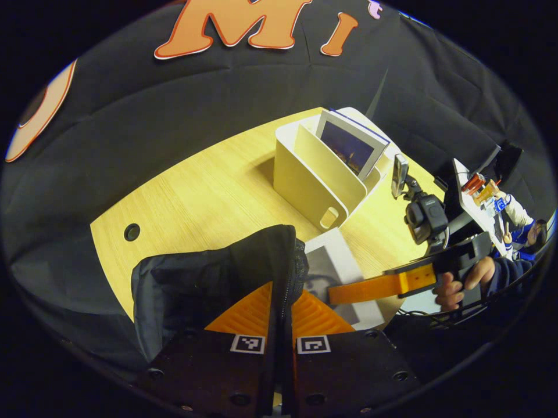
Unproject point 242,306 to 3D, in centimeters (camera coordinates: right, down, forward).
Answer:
(-2.3, 7.2, 10.3)

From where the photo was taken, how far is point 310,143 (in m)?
0.400

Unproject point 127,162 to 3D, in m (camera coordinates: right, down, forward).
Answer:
(-0.392, -0.141, 0.351)

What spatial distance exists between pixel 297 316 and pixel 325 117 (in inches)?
16.81

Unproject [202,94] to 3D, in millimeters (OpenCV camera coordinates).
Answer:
(-190, -331, 356)

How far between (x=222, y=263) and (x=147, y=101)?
16.84 inches

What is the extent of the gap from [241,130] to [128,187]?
1.453 feet

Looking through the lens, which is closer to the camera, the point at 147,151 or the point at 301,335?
the point at 301,335

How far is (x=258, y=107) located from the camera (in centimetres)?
54.5

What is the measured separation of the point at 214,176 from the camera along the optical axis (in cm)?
51.1

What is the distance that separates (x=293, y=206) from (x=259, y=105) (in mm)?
410

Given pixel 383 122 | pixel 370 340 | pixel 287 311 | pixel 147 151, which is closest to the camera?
pixel 370 340

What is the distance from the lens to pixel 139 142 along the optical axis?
1.110ft

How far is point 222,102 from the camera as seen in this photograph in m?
0.427

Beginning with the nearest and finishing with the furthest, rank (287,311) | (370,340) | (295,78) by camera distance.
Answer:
(370,340) → (287,311) → (295,78)

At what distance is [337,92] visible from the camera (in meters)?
0.611

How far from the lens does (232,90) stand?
16.04 inches

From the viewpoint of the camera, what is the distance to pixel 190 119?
0.405 meters

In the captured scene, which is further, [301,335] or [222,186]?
[222,186]

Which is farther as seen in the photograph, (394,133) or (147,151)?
(394,133)

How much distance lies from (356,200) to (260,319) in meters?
0.365

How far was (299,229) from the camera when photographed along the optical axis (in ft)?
1.448

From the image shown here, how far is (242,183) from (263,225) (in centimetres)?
15.6
